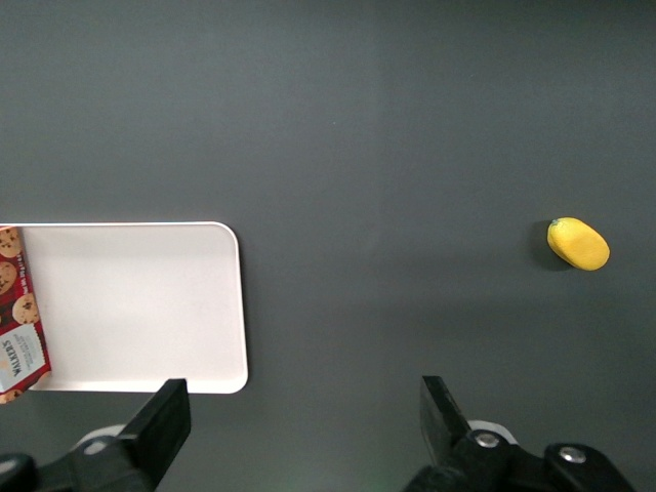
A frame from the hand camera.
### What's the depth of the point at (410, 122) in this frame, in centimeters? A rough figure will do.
That's 51 centimeters.

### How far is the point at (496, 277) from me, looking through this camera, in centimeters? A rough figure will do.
The depth is 55 centimeters.

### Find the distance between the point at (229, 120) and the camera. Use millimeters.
Approximately 518 millimeters.

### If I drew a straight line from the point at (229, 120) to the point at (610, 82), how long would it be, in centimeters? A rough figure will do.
That's roughly 48 centimeters.

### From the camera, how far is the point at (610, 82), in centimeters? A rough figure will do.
Roughly 48 centimeters.

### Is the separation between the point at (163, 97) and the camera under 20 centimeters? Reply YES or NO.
NO

